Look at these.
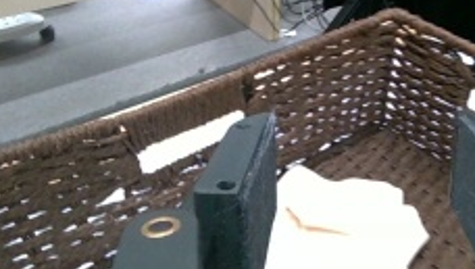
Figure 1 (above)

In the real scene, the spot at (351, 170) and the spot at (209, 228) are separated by 13 inches, point to point.
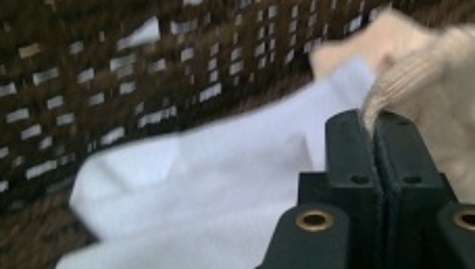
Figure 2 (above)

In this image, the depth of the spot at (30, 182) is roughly 9 inches.
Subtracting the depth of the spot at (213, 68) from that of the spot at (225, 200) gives -2 inches.
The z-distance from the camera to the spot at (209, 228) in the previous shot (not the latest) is 3 inches.
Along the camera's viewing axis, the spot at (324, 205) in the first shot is 13 inches out.
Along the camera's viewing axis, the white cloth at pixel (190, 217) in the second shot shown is 7 inches out.
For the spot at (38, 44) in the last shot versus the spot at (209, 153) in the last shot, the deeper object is the spot at (209, 153) in the last shot.
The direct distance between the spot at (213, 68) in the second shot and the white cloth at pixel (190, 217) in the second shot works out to 3 inches.
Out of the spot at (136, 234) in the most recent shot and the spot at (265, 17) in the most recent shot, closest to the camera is the spot at (136, 234) in the most recent shot.
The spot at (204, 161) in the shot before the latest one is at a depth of 13 inches.
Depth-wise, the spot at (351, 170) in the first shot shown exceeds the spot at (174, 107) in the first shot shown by 3 inches.
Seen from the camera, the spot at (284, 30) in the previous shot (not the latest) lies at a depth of 74 inches.
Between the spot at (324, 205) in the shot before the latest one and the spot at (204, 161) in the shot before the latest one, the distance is 4 inches.
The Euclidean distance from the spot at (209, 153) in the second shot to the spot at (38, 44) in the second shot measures 3 inches.
